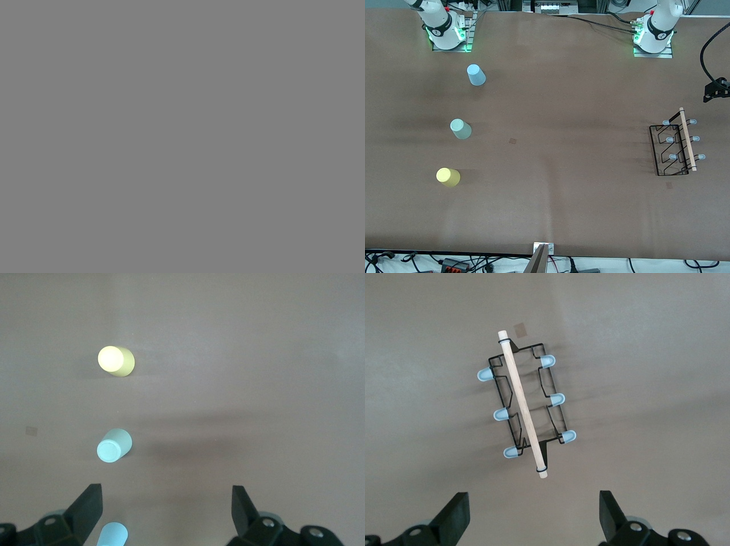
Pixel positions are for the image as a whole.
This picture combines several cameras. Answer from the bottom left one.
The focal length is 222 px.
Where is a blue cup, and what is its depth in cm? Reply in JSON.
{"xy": [112, 536], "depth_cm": 57.9}
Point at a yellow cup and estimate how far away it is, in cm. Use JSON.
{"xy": [115, 361], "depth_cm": 48.1}
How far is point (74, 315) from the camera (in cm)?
54.8
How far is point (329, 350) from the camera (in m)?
0.58
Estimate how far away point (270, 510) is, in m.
0.63
